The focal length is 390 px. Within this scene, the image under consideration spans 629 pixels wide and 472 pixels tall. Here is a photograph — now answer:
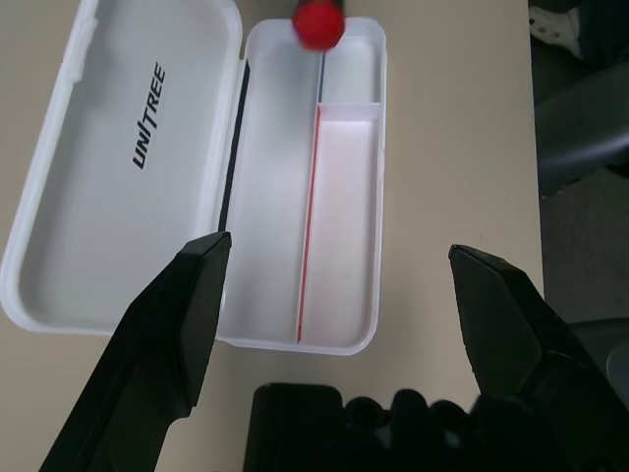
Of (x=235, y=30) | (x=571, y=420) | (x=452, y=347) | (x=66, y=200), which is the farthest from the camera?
(x=235, y=30)

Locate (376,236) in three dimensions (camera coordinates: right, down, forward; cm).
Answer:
(3.2, -0.1, 20.2)

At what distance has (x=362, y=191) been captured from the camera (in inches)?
8.30

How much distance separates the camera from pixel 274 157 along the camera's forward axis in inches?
8.79

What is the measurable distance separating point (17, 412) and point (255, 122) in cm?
19.9

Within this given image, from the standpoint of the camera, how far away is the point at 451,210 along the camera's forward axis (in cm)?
20.5

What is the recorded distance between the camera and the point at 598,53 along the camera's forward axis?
3.063 ft

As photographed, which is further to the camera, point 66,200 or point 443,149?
point 443,149

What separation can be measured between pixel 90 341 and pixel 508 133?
0.25 m

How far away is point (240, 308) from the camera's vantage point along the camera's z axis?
19.8 centimetres

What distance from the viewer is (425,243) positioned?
0.660ft

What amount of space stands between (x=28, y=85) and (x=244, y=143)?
165 mm

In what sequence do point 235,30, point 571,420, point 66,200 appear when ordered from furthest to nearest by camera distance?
point 235,30, point 66,200, point 571,420

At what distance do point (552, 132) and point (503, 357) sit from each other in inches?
14.72

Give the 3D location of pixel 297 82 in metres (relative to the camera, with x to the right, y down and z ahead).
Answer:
(-0.010, -0.096, 0.238)

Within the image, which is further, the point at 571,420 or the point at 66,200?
the point at 66,200

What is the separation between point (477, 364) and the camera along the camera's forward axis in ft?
0.34

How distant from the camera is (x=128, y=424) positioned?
0.227 feet

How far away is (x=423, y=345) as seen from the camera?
185 millimetres

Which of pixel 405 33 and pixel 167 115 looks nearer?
pixel 167 115

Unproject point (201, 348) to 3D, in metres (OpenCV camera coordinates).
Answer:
(-0.027, 0.027, 0.095)

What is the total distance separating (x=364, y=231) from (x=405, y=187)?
1.37 inches

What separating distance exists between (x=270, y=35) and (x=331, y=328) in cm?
18.6
